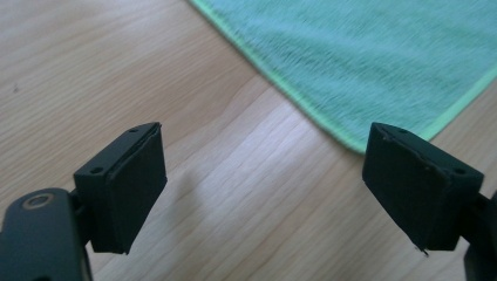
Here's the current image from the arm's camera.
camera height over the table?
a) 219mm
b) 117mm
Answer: b)
